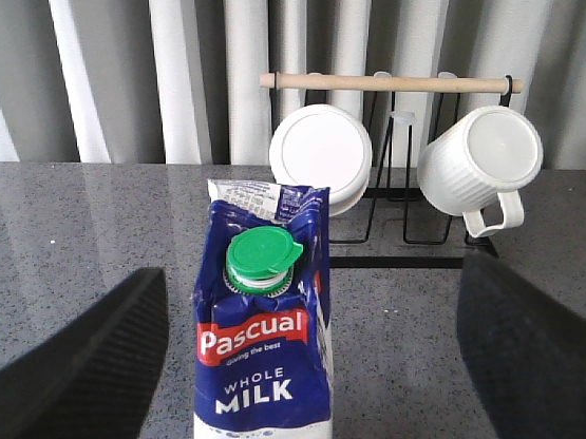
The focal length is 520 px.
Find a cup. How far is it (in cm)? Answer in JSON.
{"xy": [477, 165], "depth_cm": 42.3}
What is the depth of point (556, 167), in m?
0.729
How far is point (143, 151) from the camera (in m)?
0.677
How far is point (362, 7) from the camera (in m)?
0.571
